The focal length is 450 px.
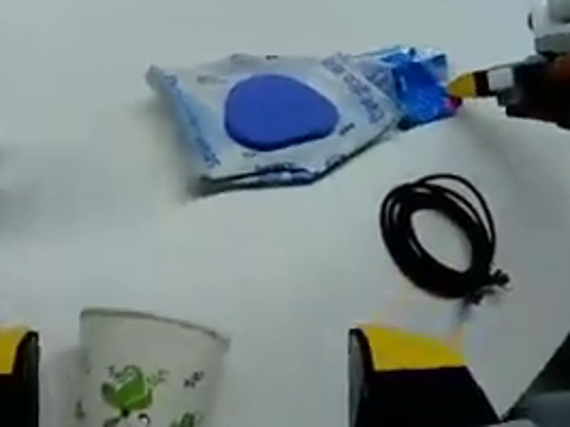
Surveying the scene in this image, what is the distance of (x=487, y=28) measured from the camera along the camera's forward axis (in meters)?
0.723

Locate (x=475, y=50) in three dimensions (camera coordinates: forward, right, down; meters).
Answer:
(0.630, 0.307, -0.237)

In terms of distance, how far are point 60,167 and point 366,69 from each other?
0.989 ft

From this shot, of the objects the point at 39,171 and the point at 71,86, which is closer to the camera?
the point at 39,171

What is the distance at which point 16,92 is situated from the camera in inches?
11.43

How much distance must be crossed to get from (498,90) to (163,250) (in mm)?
367

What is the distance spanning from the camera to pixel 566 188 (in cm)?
50.1

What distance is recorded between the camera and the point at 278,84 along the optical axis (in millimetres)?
383

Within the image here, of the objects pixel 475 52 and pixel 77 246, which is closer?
pixel 77 246

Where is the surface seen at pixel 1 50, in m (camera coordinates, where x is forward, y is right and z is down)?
(0.307, -0.237, -0.133)

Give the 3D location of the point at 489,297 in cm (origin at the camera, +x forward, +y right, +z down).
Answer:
(34.9, 17.4, 7.5)

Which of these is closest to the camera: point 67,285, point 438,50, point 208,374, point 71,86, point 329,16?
point 208,374

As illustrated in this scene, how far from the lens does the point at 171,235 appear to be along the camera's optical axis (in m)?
0.279

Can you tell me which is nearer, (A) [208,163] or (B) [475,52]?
(A) [208,163]

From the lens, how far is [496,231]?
39.8 cm

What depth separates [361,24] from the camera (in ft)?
1.763

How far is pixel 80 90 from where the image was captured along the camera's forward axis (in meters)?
0.316

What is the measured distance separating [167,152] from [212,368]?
0.173 metres

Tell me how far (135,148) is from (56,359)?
0.160 metres

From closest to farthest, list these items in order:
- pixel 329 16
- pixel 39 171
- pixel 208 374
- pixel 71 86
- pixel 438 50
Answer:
1. pixel 208 374
2. pixel 39 171
3. pixel 71 86
4. pixel 329 16
5. pixel 438 50

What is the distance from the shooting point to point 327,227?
330 millimetres

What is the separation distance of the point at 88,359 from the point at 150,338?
3.1cm

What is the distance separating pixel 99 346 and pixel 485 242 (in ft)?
1.036
